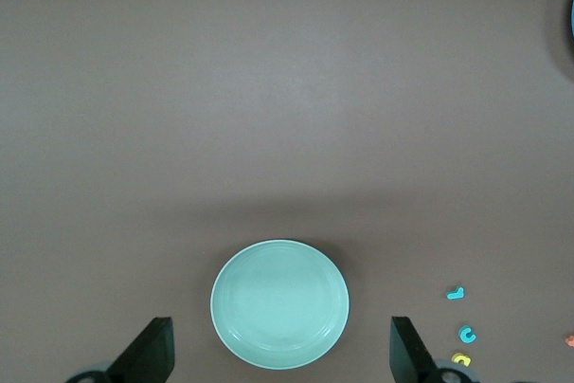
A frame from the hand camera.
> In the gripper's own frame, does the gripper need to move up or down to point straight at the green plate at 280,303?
down
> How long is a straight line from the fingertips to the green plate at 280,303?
40.0 centimetres
